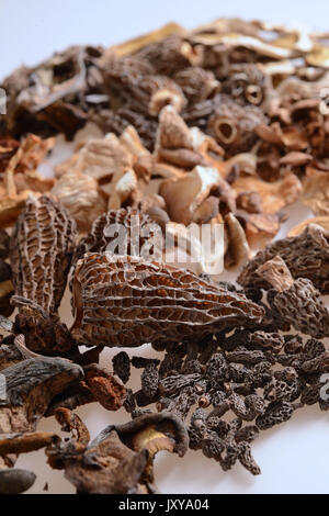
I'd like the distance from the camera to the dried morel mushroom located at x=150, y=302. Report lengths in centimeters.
30.6
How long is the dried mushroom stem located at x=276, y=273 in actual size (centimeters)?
1.3
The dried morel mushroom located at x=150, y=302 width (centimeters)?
2.7
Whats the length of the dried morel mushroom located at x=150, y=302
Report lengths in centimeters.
6.5
